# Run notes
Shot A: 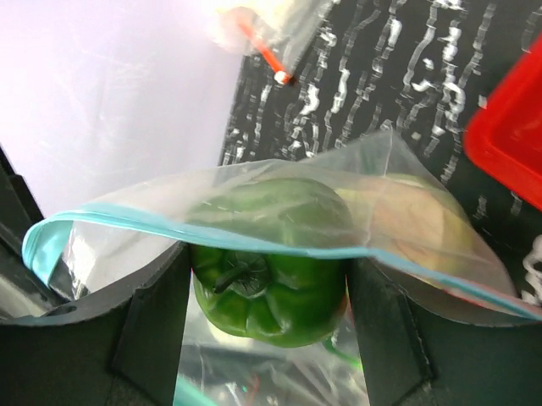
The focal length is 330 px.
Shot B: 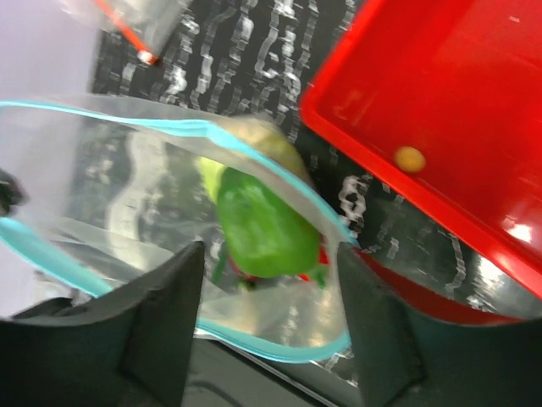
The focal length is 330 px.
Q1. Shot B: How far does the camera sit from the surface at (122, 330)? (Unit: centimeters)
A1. 6.9 cm

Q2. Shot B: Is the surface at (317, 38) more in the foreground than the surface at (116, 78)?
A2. yep

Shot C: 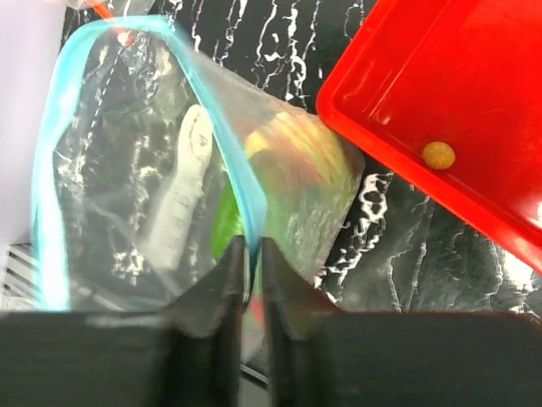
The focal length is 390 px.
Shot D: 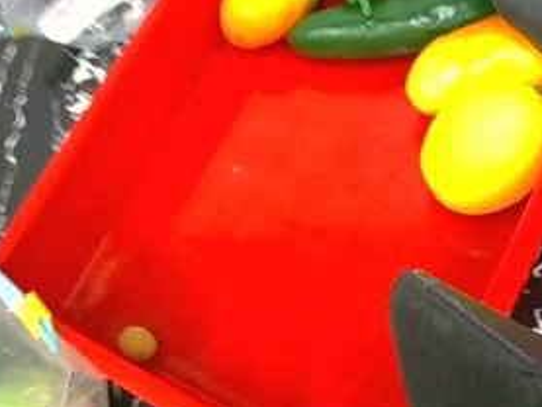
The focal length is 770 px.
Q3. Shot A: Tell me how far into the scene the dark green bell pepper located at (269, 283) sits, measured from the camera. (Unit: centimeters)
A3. 12.5 cm

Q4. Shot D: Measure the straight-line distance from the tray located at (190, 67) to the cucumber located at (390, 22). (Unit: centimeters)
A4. 14.8 cm

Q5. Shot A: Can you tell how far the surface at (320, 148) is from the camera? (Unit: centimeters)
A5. 41.4 cm

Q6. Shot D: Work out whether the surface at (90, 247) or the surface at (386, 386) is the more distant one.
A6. the surface at (90, 247)

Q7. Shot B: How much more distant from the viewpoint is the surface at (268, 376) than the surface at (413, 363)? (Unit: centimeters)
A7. 30.7 cm

